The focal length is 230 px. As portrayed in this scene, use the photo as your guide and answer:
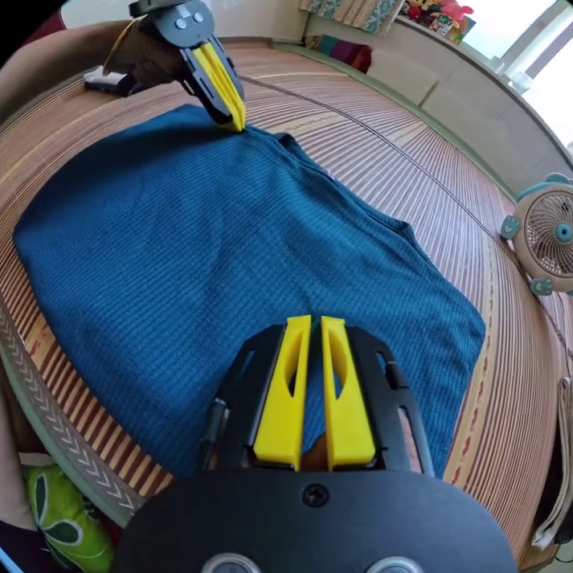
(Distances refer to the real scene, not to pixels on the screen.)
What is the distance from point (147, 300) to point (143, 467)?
0.171m

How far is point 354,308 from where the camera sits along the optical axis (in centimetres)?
26.5

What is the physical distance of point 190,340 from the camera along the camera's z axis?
20.3 cm

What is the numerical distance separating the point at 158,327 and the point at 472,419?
17.24 inches

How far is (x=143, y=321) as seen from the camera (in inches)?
7.72

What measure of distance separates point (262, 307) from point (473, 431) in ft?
1.197

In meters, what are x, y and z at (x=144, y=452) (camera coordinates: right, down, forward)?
(-0.152, 0.157, 0.164)

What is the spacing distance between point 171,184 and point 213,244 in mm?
128

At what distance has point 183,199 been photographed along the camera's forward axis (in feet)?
0.928

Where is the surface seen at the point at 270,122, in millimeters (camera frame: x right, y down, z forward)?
(-47, -375, 450)

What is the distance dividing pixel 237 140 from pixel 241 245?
0.232 metres

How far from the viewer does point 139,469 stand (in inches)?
6.04

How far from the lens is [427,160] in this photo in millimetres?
633

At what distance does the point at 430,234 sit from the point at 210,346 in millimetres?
443

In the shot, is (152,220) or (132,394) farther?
(152,220)

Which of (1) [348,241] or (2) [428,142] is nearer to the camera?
(1) [348,241]

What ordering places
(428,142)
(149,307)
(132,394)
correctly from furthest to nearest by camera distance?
1. (428,142)
2. (149,307)
3. (132,394)

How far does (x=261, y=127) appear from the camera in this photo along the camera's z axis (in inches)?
16.94

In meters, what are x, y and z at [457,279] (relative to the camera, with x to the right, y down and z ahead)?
(0.327, -0.025, 0.357)

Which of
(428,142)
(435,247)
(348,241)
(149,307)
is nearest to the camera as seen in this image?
(149,307)

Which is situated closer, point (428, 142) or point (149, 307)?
point (149, 307)

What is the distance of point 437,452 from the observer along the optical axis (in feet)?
0.577

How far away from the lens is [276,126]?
444 millimetres
